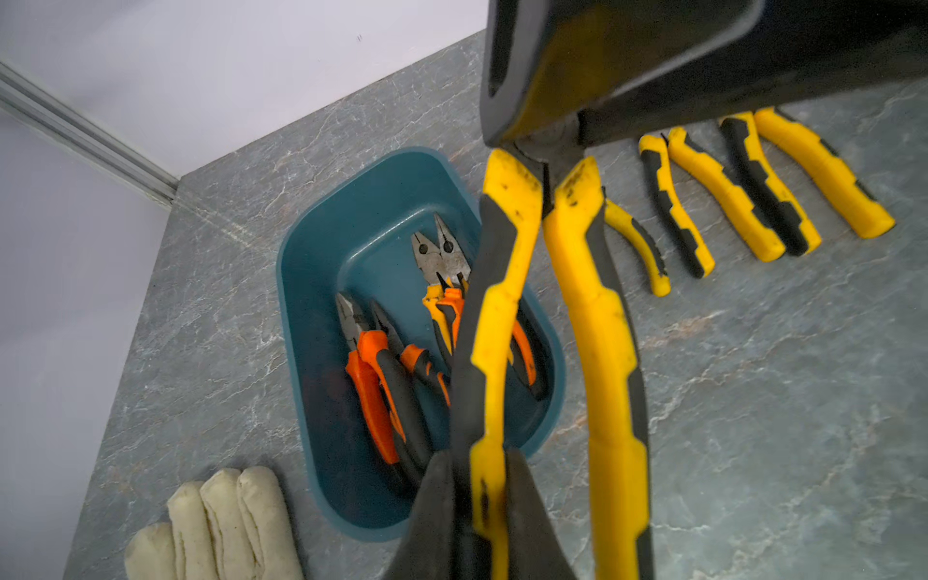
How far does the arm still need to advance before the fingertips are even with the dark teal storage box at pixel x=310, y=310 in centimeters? 17.0 centimetres.
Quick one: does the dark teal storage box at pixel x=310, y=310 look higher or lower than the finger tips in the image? Higher.
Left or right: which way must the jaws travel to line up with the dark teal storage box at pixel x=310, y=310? Left.
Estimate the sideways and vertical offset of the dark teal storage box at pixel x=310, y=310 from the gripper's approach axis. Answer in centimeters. Left 13.0 centimetres; down 5.1 centimetres.
